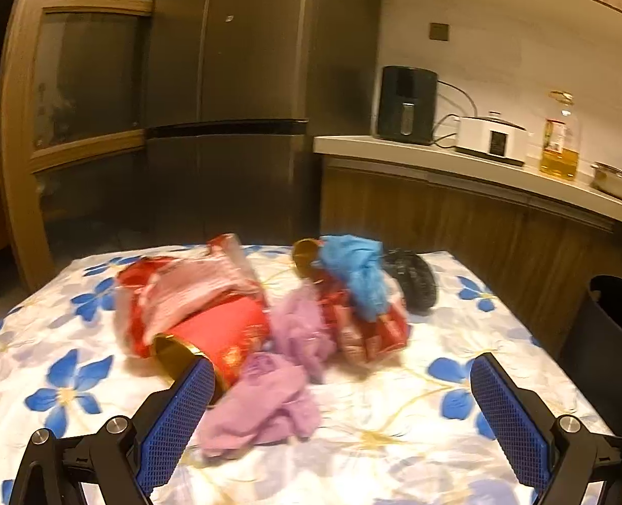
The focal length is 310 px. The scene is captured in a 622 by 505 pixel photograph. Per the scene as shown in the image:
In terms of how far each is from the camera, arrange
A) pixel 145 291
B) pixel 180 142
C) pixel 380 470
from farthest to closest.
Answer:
pixel 180 142 > pixel 145 291 > pixel 380 470

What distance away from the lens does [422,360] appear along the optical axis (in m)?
0.264

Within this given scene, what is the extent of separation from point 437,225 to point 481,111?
0.694m

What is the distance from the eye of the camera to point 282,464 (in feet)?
0.563

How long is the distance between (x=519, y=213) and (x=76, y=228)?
1511 mm

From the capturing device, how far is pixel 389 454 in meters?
0.180

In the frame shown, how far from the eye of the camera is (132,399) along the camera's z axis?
203 millimetres

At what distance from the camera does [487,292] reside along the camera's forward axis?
1.406 feet

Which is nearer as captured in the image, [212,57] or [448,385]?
[448,385]

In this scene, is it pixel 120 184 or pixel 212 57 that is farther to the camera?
pixel 120 184

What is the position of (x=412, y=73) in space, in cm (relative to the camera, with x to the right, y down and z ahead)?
(35.7, -67.8, 98.9)

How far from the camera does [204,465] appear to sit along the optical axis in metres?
0.164

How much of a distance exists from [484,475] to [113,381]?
0.304 metres

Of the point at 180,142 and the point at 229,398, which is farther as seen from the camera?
the point at 180,142

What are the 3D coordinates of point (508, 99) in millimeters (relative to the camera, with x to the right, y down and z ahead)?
(816, -675, 1025)

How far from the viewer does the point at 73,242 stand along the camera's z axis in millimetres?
973

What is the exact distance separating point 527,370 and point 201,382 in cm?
31.5

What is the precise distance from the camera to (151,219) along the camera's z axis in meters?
1.219

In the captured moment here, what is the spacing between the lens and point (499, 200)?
0.733 m

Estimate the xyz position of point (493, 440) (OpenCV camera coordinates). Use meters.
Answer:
(0.137, 0.144, 0.177)

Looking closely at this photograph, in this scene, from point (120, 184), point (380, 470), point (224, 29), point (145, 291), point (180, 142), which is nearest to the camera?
point (380, 470)

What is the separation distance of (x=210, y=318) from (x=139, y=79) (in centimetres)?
136.0

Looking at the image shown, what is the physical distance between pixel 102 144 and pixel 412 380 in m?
1.272
